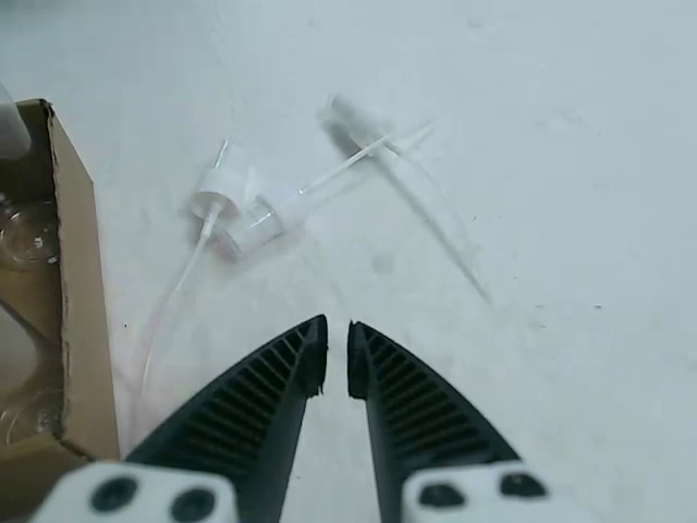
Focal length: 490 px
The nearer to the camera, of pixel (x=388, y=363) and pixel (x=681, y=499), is pixel (x=388, y=363).
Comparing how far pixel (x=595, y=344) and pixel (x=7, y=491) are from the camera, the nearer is pixel (x=7, y=491).
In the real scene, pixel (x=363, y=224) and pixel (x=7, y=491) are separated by 180 mm, point to point.
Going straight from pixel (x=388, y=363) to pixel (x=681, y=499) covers 158 mm.
